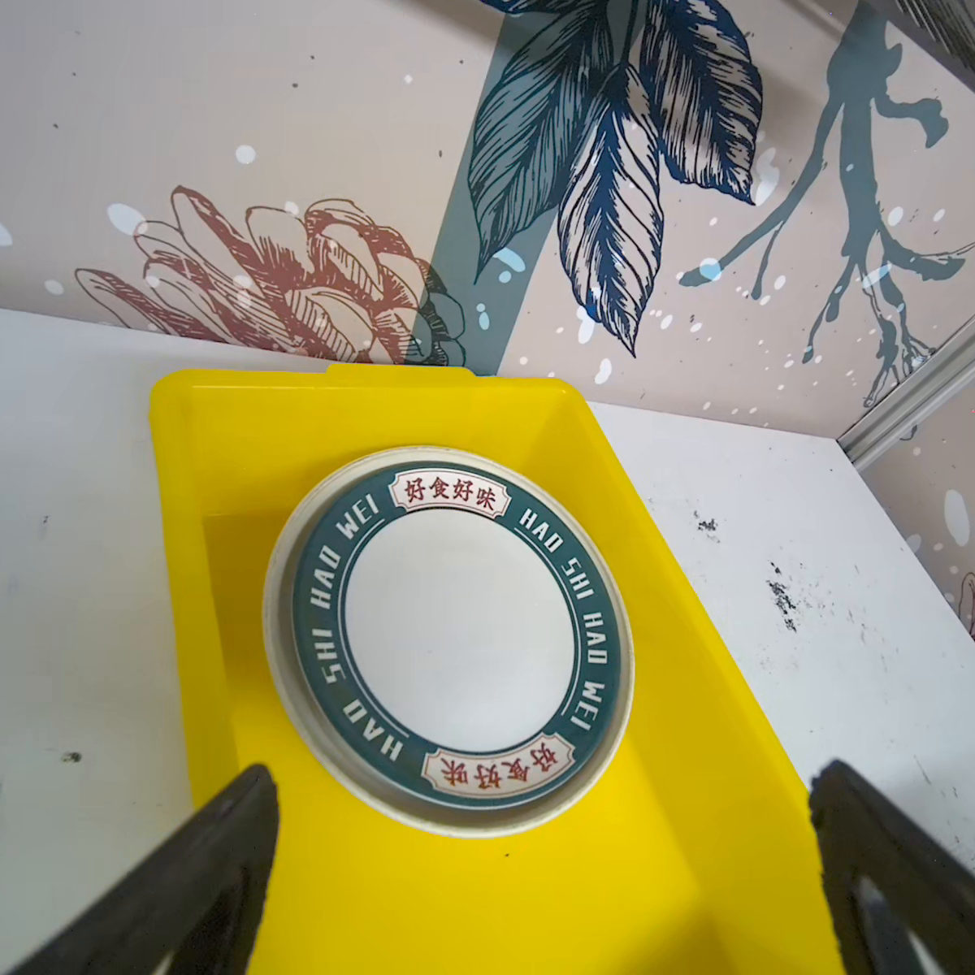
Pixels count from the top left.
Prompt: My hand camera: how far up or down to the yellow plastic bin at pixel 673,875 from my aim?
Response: down: 239 mm

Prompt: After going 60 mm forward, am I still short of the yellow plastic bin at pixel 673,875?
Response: yes

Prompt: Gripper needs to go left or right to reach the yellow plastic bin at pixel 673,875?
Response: right

